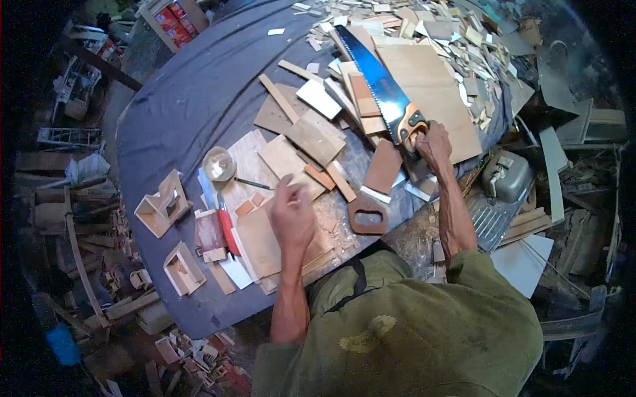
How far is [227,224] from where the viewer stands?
50.5 cm

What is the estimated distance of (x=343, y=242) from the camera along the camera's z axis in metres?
0.538

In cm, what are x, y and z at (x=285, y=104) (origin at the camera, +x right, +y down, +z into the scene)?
(-11.9, -27.5, 54.9)

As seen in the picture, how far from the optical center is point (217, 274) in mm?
536

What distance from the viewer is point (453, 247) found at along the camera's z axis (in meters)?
0.338

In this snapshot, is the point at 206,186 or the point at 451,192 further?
the point at 206,186

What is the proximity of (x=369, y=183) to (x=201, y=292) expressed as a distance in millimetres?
652

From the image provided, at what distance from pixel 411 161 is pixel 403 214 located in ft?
0.488

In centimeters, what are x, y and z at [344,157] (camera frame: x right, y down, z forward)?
(5.3, -11.1, 55.8)

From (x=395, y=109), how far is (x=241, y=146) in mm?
447

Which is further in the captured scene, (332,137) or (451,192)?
(332,137)

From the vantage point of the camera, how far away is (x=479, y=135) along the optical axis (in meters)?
0.557

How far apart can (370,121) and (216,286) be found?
66.4 cm

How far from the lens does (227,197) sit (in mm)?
529

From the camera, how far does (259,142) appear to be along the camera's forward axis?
0.549 metres

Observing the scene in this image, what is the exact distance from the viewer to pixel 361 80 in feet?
1.603

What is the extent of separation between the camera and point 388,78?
48.8cm

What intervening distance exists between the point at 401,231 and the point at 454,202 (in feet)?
3.382

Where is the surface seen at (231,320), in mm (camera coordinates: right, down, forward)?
(-310, 408, 531)

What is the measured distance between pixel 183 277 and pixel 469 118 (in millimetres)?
1115
